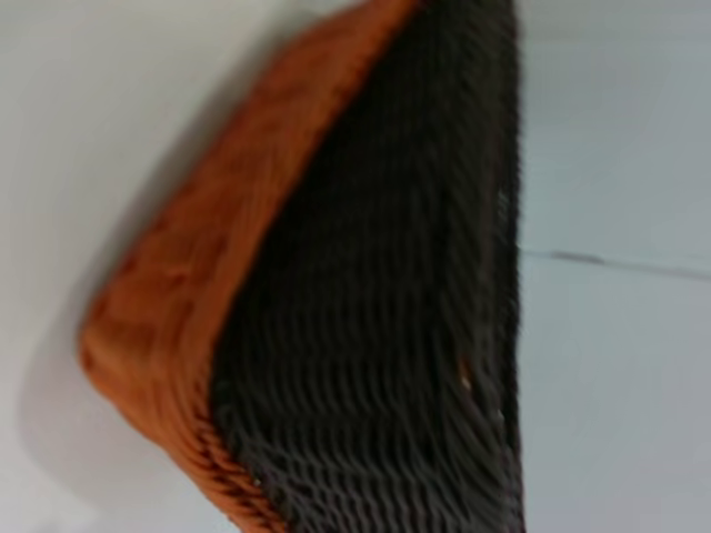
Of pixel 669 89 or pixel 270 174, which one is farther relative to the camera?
pixel 669 89

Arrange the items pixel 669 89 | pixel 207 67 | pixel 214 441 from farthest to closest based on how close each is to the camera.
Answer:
pixel 669 89 → pixel 207 67 → pixel 214 441

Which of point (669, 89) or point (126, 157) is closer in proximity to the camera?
point (126, 157)

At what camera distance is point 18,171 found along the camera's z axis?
24.8 cm

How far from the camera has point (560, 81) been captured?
0.61 meters

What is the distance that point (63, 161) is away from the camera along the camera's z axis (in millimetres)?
264

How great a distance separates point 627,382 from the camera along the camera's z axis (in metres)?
0.63

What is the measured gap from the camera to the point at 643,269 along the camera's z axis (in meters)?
0.61

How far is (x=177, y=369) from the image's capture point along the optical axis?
0.23 metres

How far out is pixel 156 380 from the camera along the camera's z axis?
238 mm

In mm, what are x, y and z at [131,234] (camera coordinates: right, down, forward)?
(-103, -15, 300)

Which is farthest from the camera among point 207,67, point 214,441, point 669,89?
point 669,89

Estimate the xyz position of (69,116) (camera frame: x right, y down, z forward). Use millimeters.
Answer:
(-113, -59, 262)

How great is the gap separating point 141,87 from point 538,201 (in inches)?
17.42

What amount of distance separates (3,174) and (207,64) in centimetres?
11.6

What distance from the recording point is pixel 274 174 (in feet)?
0.84

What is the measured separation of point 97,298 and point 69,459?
0.07m

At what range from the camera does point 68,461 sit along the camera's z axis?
0.952 ft

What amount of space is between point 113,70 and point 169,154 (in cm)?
4.7

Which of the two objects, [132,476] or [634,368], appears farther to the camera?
[634,368]

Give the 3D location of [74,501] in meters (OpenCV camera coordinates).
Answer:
(-0.126, 0.102, 0.297)

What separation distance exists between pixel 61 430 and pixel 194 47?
179mm

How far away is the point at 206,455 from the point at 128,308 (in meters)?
0.07
